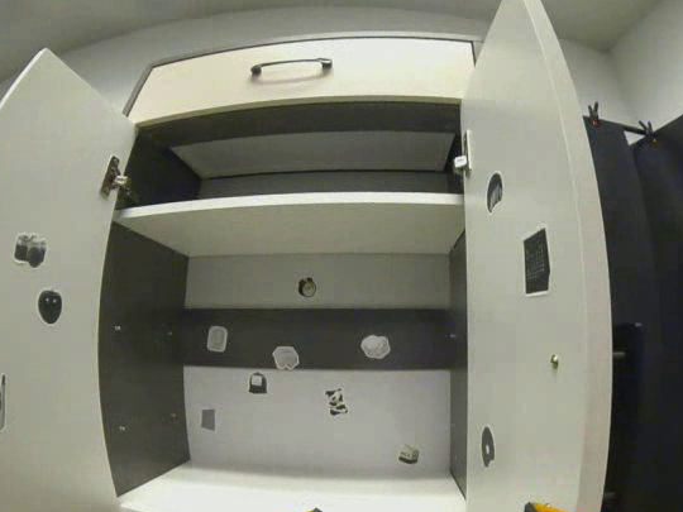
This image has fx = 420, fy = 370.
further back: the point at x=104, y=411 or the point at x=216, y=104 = The point at x=216, y=104.
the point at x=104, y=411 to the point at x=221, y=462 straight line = 27.5 cm.
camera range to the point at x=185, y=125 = 65.1 cm.
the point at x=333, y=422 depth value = 63.5 cm.
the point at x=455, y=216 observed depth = 54.5 cm.
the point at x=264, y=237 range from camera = 65.8 cm.
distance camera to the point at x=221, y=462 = 63.0 cm.
